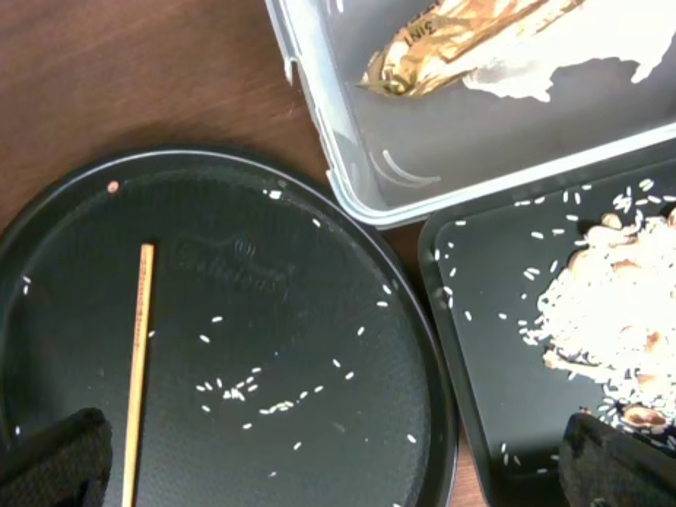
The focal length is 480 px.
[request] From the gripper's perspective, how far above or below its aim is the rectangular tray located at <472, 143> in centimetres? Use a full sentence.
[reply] Viewed through the wrist-mounted camera, the rectangular tray located at <472, 143> is displaced vertically from the gripper's boresight by 1.7 cm up.
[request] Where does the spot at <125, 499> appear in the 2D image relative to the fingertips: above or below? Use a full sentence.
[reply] The spot at <125, 499> appears below the fingertips in the 2D image.
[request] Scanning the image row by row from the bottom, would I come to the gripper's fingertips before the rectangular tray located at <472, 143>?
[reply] Yes.
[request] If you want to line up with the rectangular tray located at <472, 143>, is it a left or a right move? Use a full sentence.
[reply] To line up with the rectangular tray located at <472, 143>, the gripper must shift right.
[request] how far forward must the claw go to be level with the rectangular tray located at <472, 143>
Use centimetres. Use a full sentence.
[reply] Looking down the gripper's axis, the fingertips are behind the rectangular tray located at <472, 143> by 21.7 cm.
